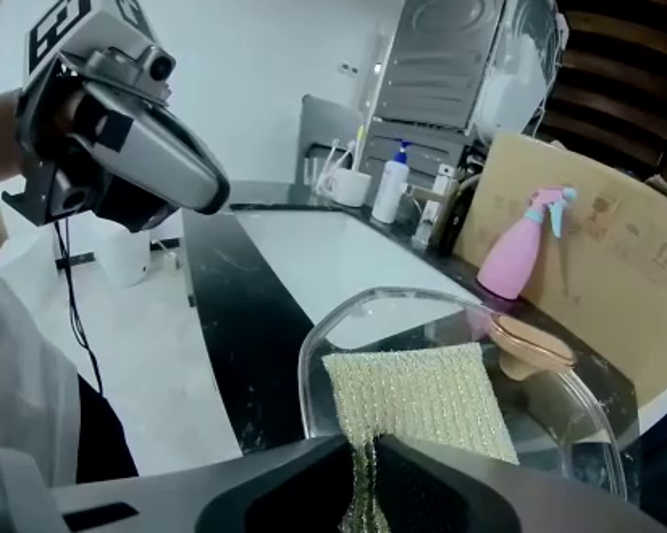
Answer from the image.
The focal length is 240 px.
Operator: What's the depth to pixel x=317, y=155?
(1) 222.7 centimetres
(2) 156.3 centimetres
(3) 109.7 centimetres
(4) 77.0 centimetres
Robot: (1) 222.7 centimetres
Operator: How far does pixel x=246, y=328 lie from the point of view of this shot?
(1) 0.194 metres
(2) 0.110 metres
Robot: (1) 0.194 metres
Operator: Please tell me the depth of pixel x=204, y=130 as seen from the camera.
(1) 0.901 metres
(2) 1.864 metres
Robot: (2) 1.864 metres
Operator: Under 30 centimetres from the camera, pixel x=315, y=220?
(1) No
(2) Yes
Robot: (1) No
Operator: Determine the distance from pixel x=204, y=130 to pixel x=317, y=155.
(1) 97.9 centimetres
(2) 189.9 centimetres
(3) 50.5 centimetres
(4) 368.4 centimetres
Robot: (1) 97.9 centimetres
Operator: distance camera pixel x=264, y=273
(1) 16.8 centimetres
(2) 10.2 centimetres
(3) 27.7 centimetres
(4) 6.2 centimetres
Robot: (3) 27.7 centimetres
